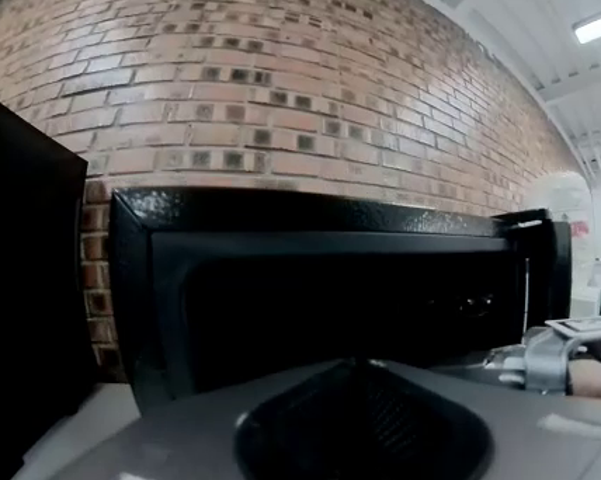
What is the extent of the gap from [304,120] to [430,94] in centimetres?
52.7

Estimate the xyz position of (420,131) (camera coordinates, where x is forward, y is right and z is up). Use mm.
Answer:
(580, 371, 366)

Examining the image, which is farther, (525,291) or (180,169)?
(180,169)

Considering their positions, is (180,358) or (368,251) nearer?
(180,358)

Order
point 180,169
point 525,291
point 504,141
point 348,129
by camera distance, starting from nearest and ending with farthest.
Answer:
point 525,291 < point 180,169 < point 348,129 < point 504,141

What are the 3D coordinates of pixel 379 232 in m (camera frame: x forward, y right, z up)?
(0.106, 0.041, 0.005)

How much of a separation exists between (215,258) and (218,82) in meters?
0.56

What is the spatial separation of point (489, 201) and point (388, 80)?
617 millimetres

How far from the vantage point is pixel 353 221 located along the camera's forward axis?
102 mm

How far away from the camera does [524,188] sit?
0.76m

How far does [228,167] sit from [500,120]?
1314 mm

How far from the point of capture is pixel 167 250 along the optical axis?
82 mm

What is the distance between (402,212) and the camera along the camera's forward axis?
111 mm

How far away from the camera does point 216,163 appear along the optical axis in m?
0.45

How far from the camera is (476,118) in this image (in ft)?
2.21

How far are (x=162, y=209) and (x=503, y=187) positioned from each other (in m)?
1.17

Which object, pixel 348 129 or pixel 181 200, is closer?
pixel 181 200

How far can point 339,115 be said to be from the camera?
51.6 cm

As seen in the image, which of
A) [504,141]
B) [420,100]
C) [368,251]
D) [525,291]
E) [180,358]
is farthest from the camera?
[504,141]

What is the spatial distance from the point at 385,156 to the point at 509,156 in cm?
85.3

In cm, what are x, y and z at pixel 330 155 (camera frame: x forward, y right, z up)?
(50.5, 6.9, 21.0)

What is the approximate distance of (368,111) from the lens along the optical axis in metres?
0.54

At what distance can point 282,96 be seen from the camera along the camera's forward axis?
485 millimetres
